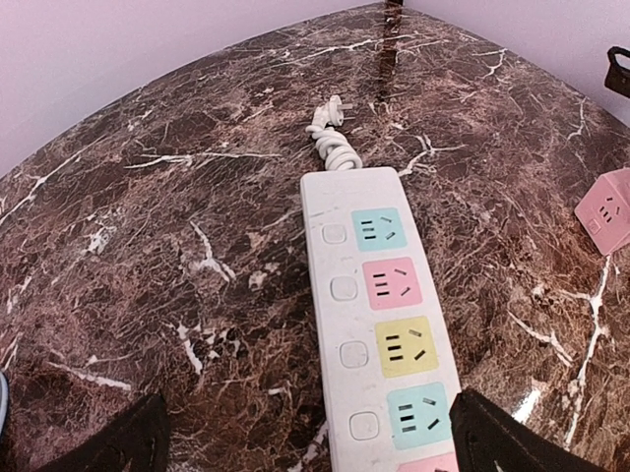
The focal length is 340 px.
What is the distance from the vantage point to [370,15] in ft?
1.811

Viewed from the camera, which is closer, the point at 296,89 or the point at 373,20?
the point at 296,89

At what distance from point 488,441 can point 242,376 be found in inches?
6.56

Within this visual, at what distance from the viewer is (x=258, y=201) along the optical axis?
287mm

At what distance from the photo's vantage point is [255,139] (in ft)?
1.097

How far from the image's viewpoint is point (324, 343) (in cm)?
18.7

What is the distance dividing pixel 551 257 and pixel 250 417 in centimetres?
27.4

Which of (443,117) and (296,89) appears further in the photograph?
(296,89)

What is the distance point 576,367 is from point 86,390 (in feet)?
1.214

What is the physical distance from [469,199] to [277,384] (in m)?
0.225

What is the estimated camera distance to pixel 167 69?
46.0cm

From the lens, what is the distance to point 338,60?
43.1 cm

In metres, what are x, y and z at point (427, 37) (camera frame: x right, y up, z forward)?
(0.209, 0.346, 0.490)

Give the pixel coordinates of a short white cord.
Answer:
(330,138)

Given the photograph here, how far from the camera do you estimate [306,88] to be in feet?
1.278

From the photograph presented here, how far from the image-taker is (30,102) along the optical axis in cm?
33.5

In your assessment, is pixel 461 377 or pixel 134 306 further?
pixel 134 306

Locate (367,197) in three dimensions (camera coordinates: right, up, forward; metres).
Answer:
(0.045, 0.030, 0.246)
